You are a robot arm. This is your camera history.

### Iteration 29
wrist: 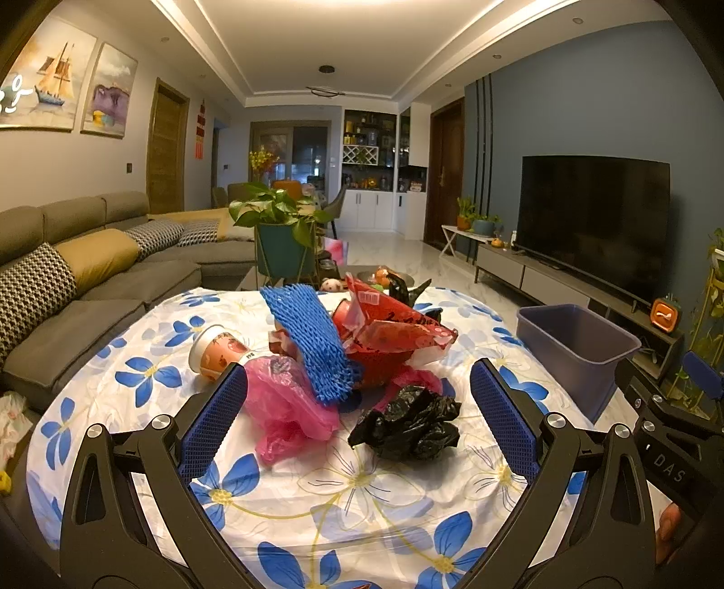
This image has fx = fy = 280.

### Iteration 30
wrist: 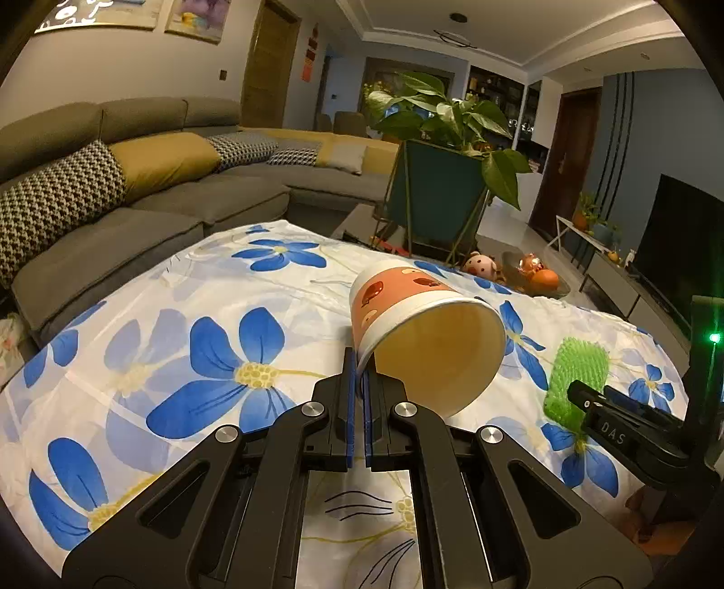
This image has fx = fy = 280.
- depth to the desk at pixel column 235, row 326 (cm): 15.8
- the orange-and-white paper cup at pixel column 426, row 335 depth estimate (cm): 14.2
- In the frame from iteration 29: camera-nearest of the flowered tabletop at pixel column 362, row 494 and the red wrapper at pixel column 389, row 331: flowered tabletop
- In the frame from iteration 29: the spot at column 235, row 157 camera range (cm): 419.0
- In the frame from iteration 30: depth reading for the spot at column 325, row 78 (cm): 350.2
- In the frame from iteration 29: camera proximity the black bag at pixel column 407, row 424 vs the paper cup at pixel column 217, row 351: black bag
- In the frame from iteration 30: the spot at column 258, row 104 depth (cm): 216.4
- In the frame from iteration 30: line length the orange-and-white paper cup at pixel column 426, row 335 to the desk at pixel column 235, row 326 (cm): 11.2
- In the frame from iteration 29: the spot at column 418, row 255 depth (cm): 346.3
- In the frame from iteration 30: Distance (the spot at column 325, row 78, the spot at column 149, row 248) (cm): 446.9
